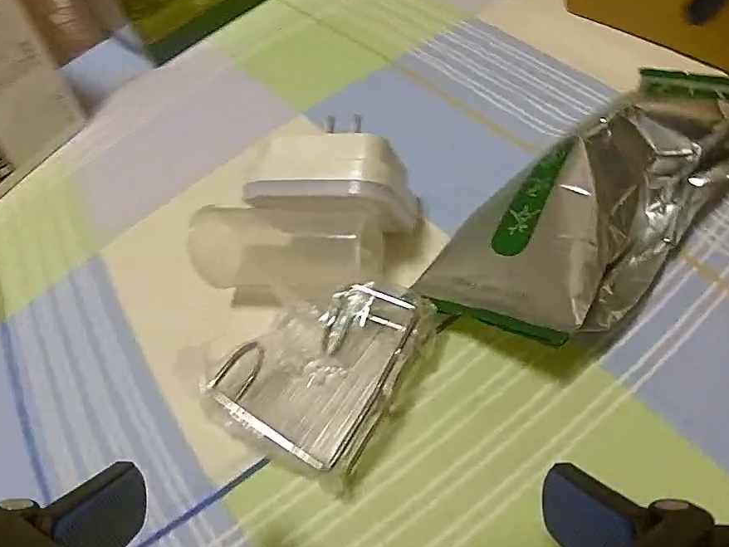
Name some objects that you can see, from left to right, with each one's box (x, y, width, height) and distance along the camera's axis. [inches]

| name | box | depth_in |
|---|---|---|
| translucent plastic cup | [188, 206, 196, 85] | 9.9 |
| clear plastic-wrapped metal item | [204, 284, 234, 194] | 8.8 |
| white plug adapter | [242, 115, 178, 118] | 9.2 |

